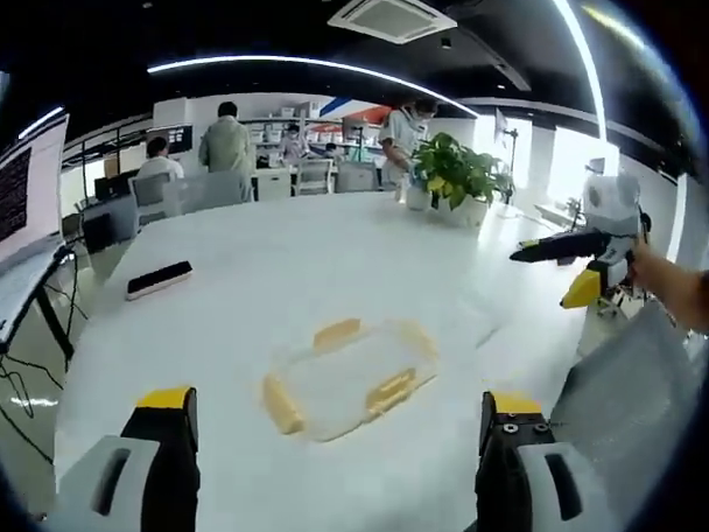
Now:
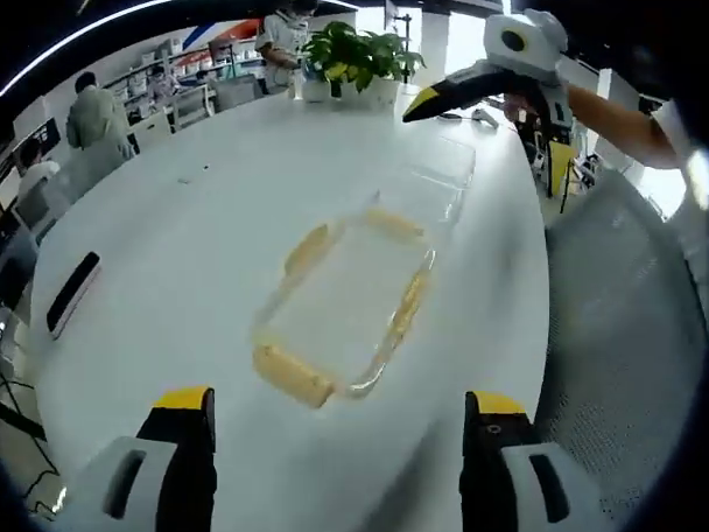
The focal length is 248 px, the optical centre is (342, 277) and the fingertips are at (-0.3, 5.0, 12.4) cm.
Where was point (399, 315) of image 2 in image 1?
[372, 399]
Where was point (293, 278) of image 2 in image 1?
[317, 349]
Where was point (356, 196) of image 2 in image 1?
[404, 307]
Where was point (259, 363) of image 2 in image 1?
[263, 388]
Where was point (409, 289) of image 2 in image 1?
[389, 383]
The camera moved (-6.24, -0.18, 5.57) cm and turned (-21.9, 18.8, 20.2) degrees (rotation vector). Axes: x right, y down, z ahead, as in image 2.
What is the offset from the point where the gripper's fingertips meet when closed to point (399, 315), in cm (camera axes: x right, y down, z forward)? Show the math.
In image 1: (372, 399)
Lens distortion: too large to triangulate
Depth by eye ~ 19.5 cm
Right of the camera ~ 4.6 cm
Down from the camera ~ 3.1 cm
From the fingertips = (right, down, depth) - fingertips = (4.6, 3.1, 19.5) - (-0.3, 5.0, 12.4) = (4.9, -1.9, 7.1) cm
Between the fingers? no
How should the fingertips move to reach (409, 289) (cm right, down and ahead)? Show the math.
In image 1: (389, 383)
Lens distortion: too large to triangulate
Depth by eye ~ 21.0 cm
Right of the camera ~ 5.9 cm
Down from the camera ~ 1.1 cm
From the fingertips = (right, down, depth) - fingertips = (5.9, 1.1, 21.0) - (-0.3, 5.0, 12.4) = (6.2, -3.9, 8.6) cm
Between the fingers? no
